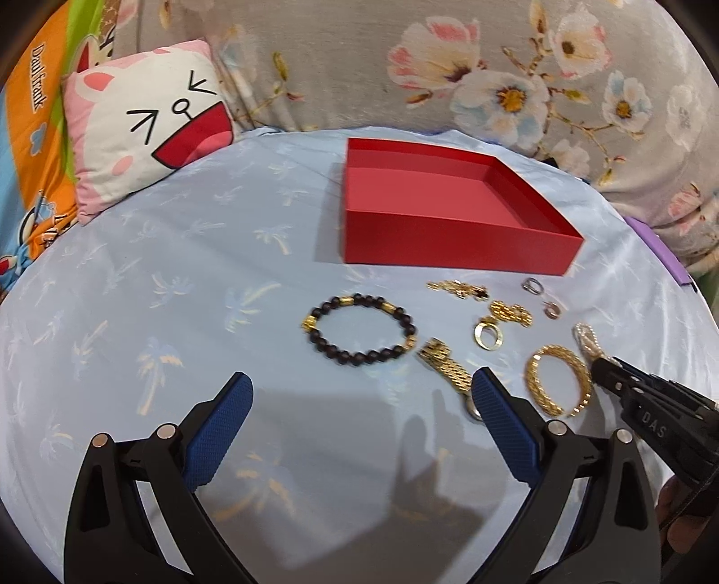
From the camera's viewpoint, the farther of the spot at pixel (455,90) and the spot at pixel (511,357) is the spot at pixel (455,90).
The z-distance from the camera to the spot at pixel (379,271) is 8.8 inches.
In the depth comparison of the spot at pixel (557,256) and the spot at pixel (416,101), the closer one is the spot at pixel (557,256).
